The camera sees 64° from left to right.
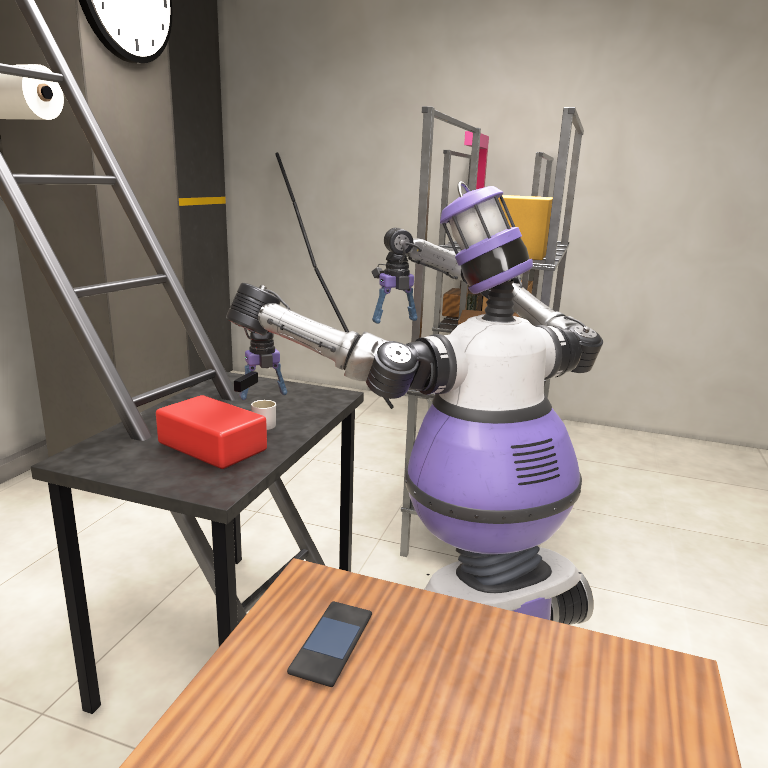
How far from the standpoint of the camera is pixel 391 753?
839mm

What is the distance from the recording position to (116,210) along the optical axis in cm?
259.7

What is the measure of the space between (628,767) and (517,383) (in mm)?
725

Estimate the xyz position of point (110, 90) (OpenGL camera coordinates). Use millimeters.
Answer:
(-1096, 1176, -2477)

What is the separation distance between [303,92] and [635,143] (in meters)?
2.080

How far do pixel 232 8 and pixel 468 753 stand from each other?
175.07 inches

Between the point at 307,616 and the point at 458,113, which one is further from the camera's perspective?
the point at 458,113

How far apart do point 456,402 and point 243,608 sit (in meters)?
0.909

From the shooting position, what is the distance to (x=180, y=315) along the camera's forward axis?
6.427ft

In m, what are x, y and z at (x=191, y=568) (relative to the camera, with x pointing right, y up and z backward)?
(-0.753, -0.721, -2.416)

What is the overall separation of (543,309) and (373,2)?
3.017 m

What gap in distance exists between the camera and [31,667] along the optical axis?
6.277ft

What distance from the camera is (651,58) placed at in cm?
334.8

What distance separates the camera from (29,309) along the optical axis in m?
2.775

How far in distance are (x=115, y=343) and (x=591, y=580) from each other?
2222 mm

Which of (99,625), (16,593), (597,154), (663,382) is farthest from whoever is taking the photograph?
(663,382)

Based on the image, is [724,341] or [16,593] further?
[724,341]

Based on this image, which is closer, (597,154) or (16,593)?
(16,593)

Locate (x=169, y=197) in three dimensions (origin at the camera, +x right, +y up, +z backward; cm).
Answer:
(-100.7, 87.6, -290.3)

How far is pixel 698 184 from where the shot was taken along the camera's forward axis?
3.448 metres

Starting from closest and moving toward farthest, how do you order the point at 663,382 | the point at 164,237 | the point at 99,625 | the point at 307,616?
1. the point at 307,616
2. the point at 99,625
3. the point at 164,237
4. the point at 663,382

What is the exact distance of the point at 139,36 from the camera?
8.293ft

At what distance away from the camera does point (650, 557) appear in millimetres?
2606
